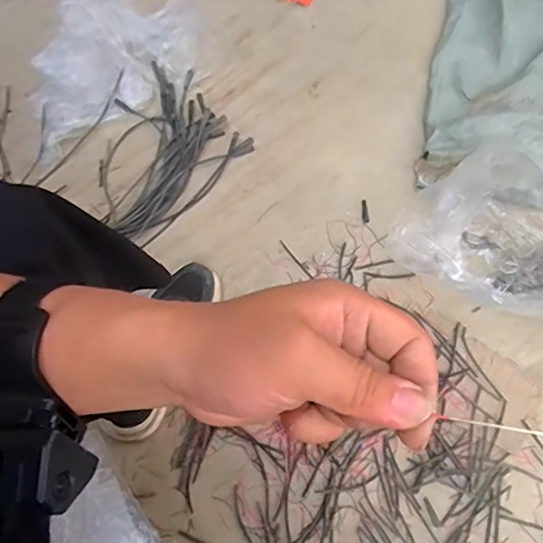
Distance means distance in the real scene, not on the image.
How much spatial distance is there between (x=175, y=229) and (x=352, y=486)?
18.25 inches

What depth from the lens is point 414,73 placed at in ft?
3.076

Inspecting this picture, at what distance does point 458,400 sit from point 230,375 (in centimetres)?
63.5

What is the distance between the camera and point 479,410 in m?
0.748

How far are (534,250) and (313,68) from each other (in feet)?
1.564

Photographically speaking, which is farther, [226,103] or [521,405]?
[226,103]

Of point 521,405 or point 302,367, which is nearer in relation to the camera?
point 302,367

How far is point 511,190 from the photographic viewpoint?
83.0 centimetres

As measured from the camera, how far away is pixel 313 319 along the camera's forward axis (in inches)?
8.91

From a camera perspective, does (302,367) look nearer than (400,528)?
Yes

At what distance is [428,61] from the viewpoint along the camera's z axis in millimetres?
943

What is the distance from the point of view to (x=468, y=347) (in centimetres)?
78.3

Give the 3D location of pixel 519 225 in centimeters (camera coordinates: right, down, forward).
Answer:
(38.6, -7.1, 83.8)

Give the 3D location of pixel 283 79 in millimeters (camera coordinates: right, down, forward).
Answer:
(21, -330, 951)

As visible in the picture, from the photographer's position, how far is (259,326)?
21.1 cm

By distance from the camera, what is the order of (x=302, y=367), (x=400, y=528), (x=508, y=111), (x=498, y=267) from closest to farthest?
1. (x=302, y=367)
2. (x=400, y=528)
3. (x=498, y=267)
4. (x=508, y=111)

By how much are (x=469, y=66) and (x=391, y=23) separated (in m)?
0.163

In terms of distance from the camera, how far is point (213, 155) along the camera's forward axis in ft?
2.928

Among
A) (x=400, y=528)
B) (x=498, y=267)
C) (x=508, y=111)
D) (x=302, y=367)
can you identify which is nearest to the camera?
(x=302, y=367)

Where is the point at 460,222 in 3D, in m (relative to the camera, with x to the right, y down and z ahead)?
(0.274, -0.071, 0.783)

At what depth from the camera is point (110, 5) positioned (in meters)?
0.865

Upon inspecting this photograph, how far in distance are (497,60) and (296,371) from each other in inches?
36.15

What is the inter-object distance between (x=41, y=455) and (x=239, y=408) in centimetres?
8.7
